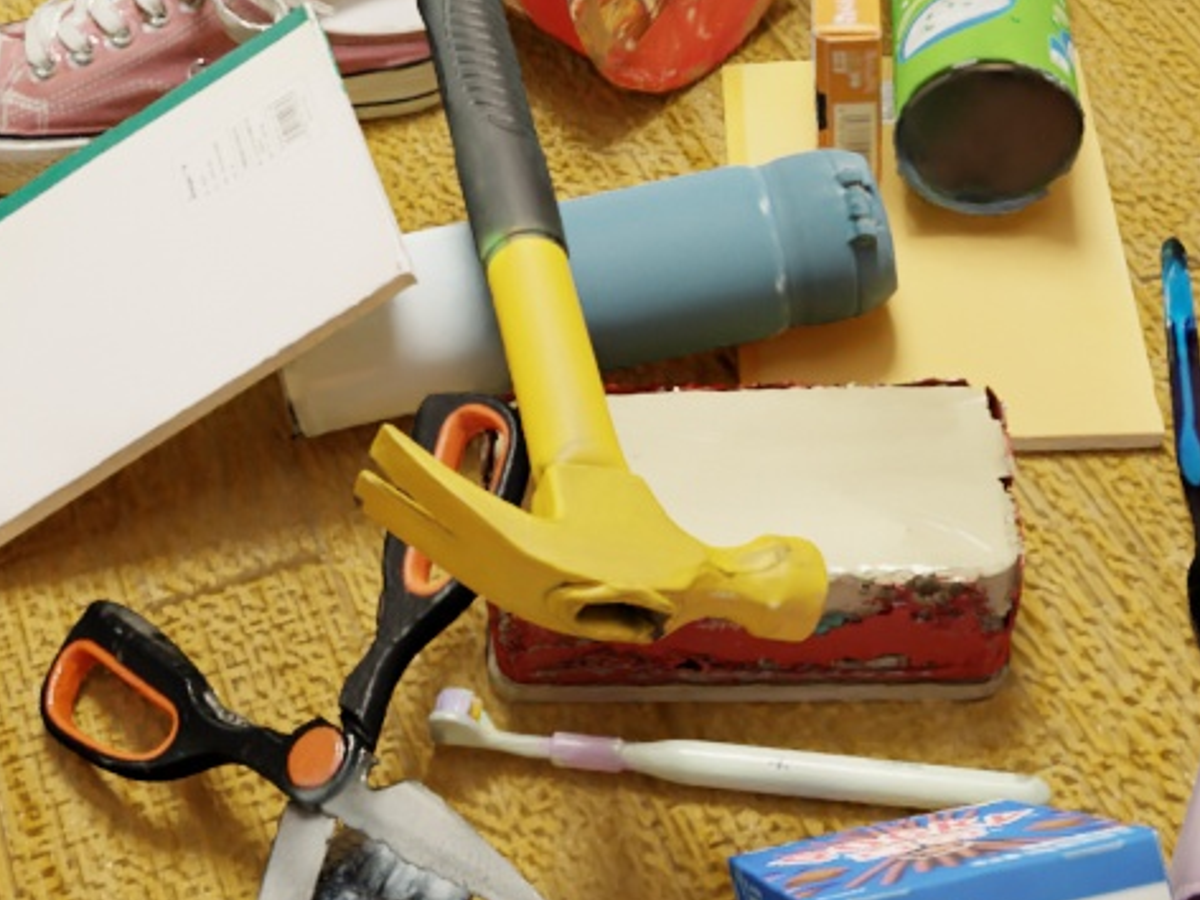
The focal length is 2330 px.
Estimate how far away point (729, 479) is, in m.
0.699
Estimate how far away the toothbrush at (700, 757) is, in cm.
71.2
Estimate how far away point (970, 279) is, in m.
0.866
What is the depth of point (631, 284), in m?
0.782
